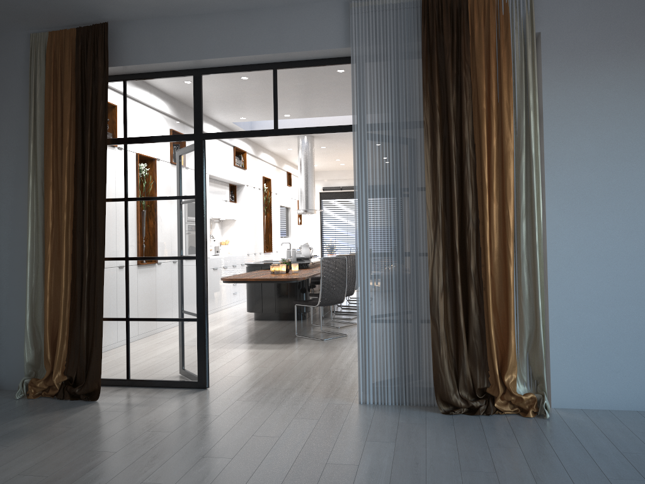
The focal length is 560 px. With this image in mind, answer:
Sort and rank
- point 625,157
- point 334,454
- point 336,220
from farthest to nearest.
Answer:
point 336,220 > point 625,157 > point 334,454

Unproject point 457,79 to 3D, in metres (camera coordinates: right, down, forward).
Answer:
(0.98, -1.08, 4.07)

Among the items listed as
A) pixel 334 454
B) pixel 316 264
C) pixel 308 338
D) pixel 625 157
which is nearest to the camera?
pixel 334 454

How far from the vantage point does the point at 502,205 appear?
13.0 ft

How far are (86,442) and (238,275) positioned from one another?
3.87 m

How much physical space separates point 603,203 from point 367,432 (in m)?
2.28

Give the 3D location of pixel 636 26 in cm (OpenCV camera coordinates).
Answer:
(221, -141, 392)

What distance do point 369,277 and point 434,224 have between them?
25.0 inches

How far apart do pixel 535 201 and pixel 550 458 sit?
66.3 inches

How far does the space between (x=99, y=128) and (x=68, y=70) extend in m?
0.61

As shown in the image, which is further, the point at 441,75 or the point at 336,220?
the point at 336,220

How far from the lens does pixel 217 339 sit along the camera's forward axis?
7.04 metres

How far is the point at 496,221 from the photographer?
157 inches

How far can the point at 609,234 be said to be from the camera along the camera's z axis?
3933mm

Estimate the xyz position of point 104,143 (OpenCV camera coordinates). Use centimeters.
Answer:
(-176, -68, 451)

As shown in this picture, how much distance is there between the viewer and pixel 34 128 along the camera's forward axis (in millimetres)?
4727

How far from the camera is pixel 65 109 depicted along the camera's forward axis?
4.62 meters

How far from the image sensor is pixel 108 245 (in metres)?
4.87

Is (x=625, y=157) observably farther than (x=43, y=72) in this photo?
No

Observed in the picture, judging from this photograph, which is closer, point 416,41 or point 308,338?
point 416,41

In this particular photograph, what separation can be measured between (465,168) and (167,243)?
253cm

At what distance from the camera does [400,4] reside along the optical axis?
165 inches

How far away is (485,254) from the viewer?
393 centimetres
